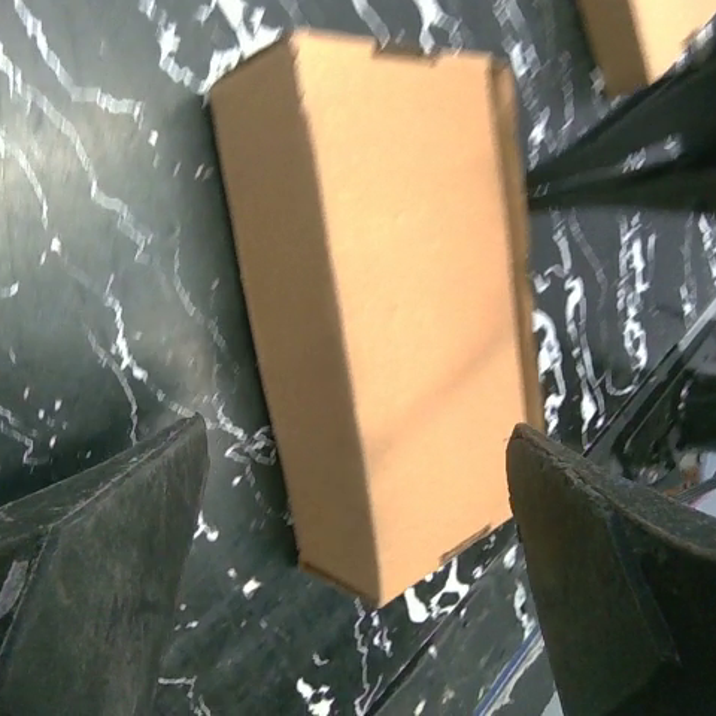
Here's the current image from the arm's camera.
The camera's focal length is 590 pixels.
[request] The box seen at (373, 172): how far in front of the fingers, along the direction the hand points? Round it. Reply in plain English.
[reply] Only counting the approach direction, the box seen at (373, 172) is forward of the fingertip plane by 3 inches.
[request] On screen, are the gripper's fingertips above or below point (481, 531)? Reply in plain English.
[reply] The gripper's fingertips appear above point (481, 531) in the 2D image.
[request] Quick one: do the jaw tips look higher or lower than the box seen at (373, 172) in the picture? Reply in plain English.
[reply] In the picture, the jaw tips appear lower than the box seen at (373, 172).
